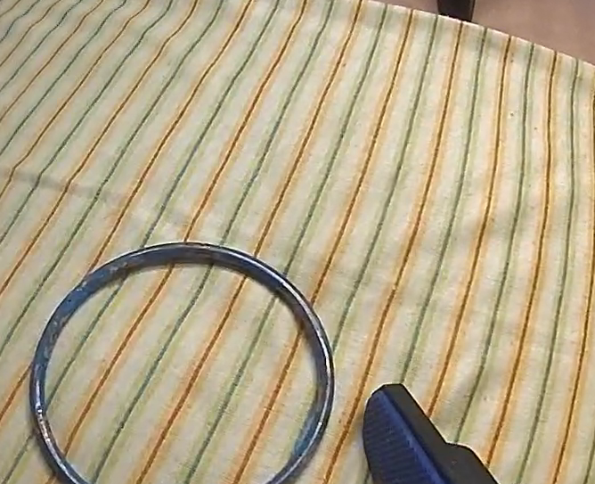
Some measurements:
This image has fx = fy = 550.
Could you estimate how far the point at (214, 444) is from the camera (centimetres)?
11.4 centimetres

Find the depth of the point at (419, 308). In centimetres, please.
13.3 centimetres

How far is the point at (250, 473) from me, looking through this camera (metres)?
0.112 metres

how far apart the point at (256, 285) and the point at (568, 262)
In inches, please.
3.5 inches

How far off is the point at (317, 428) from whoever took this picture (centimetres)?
11.6 centimetres

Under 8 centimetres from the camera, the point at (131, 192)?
no

